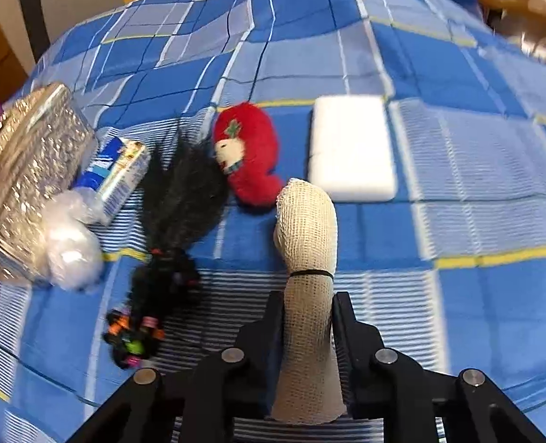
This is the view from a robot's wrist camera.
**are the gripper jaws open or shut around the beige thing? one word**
Open

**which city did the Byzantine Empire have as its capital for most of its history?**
Its capital was Constantinople, now called Istanbul.

**Measure how far the black hairpiece located at (177, 205) and the red plush toy located at (246, 154) are from each other. Give it in centimeters. No need to be exact.**
6 centimetres

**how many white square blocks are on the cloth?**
Just one

**Pick the farther one: pixel (289, 189) or the black hairpiece located at (177, 205).**
the black hairpiece located at (177, 205)

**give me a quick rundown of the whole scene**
A black gripper is reaching in from the bottom, with a long beige object between its fingers. Around it on a blue cloth with white and yellow stripes are a small red soft toy, a white square block, a black fuzzy item with colorful bits at one end, and a small blue and white box. A shiny metallic object sits at the left edge with something white and crumpled next to it.

**What distance separates the white sponge block located at (352, 149) from the camera? Give it in centimeters. No need to be exact.**
19 centimetres

